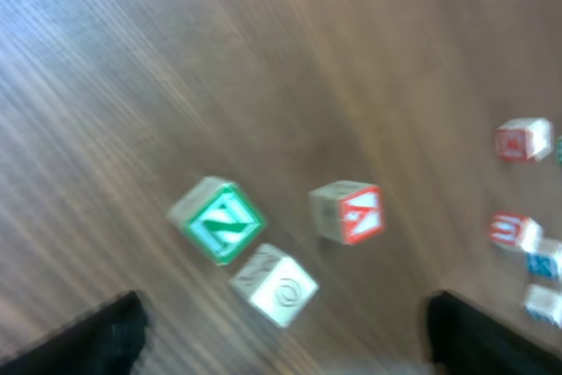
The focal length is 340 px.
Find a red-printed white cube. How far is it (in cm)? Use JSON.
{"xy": [515, 232], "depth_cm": 32.0}
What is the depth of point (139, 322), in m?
0.096
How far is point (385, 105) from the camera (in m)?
0.243
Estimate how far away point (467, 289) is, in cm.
33.1
